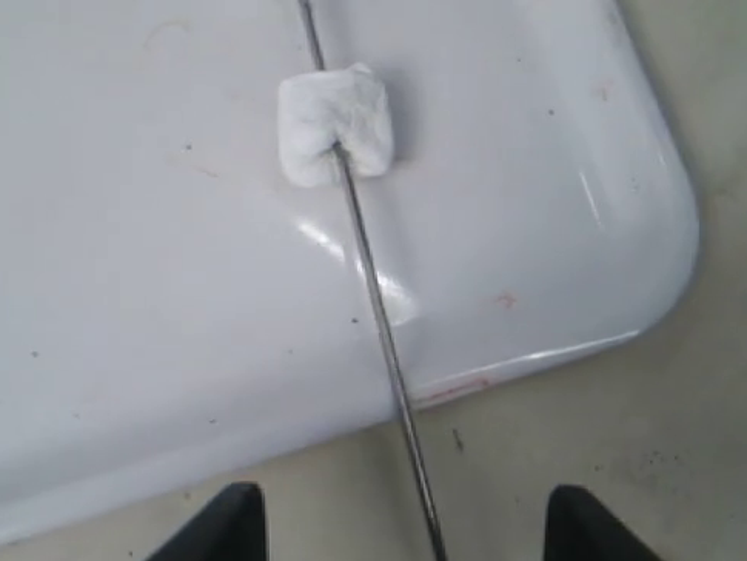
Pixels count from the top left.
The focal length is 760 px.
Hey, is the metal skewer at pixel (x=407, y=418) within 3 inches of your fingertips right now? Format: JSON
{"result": true}

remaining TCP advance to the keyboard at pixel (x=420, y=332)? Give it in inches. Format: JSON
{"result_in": null}

